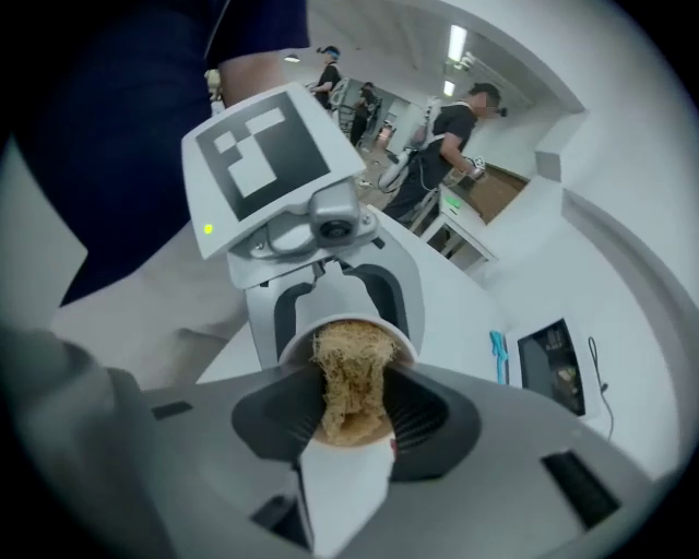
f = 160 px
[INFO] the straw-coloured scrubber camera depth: 81 mm
